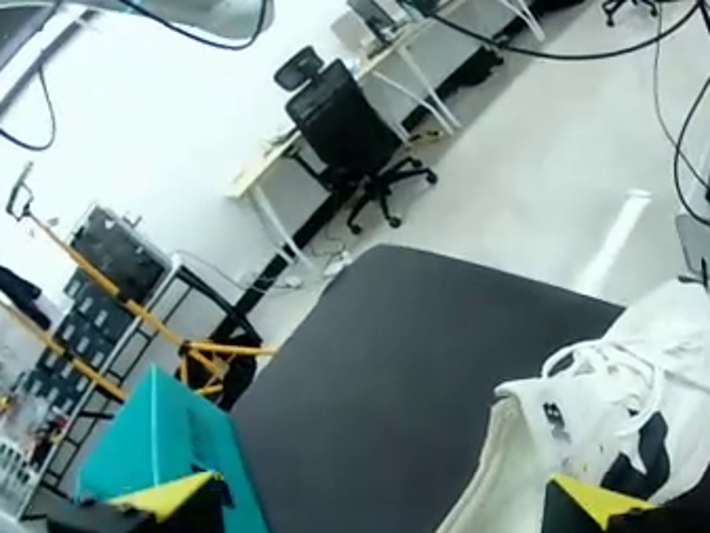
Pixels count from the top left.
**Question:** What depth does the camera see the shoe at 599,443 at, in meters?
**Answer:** 0.2 m

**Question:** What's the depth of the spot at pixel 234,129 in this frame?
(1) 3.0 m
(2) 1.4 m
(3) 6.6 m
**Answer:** 1

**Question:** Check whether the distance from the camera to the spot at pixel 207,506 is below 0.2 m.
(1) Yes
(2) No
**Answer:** 1

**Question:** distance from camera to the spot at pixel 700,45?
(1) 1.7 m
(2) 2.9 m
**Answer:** 1

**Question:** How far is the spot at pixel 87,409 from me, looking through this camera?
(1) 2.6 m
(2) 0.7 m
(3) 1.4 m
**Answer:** 1

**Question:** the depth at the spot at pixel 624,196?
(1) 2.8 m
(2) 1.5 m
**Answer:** 2

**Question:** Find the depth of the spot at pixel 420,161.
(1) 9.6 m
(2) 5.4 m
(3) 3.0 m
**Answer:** 3

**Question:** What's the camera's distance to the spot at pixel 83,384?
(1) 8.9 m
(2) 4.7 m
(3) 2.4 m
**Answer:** 3

